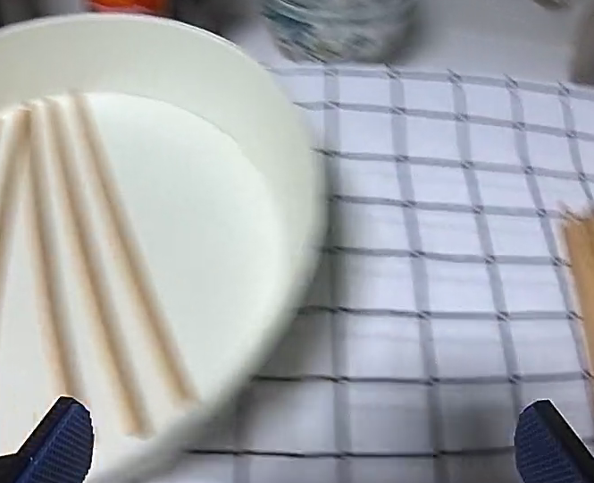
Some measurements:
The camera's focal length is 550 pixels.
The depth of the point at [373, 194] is 34.3 cm.
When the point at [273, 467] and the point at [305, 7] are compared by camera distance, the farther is the point at [305, 7].
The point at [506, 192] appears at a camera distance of 35.5 cm.
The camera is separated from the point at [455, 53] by 46.1 cm.
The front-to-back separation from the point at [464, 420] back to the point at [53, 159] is 5.3 cm.
